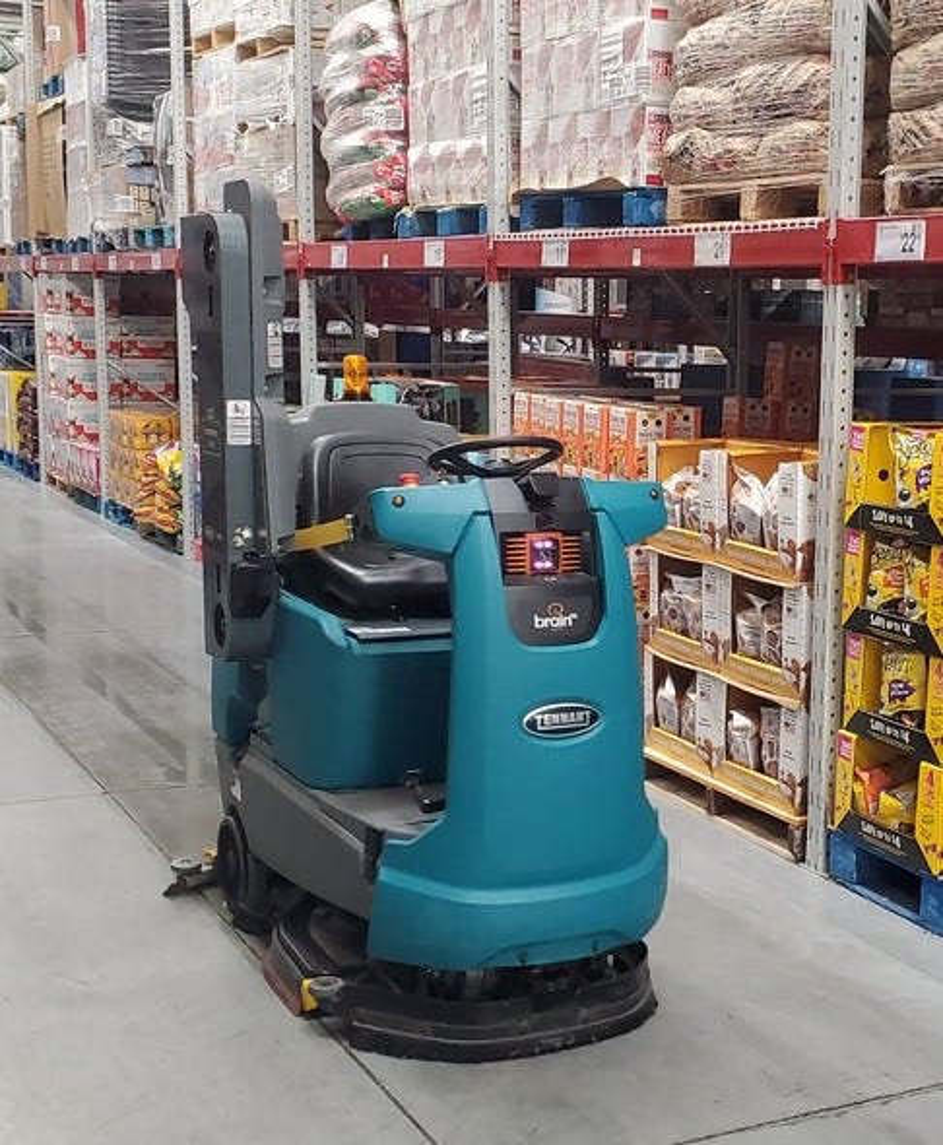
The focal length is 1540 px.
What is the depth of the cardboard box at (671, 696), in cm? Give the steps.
Edges: (653, 657), (694, 744)
Real size ≈ 34.1 cm
Size in pixels = √((694 − 653)² + (744 − 657)²) = 96 px
Distance from the camera = focal length × real size / size in pixels = 1540 × 34.1 / 96 = 547.0 cm
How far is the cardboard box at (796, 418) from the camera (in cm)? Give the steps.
Edges: (799, 399), (799, 442)
Real size ≈ 16.0 cm
Size in pixels = 442 − 399 = 43 px
Distance from the camera = focal length × real size / size in pixels = 1540 × 16.0 / 43 = 573.0 cm
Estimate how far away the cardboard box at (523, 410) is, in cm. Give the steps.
Edges: (522, 390), (522, 435)
Real size ≈ 18.4 cm
Size in pixels = 435 − 390 = 45 px
Distance from the camera = focal length × real size / size in pixels = 1540 × 18.4 / 45 = 629.7 cm
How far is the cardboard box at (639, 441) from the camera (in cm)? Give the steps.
Edges: (636, 404), (636, 479)
Real size ≈ 27.3 cm
Size in pixels = 479 − 404 = 75 px
Distance from the camera = focal length × real size / size in pixels = 1540 × 27.3 / 75 = 560.6 cm
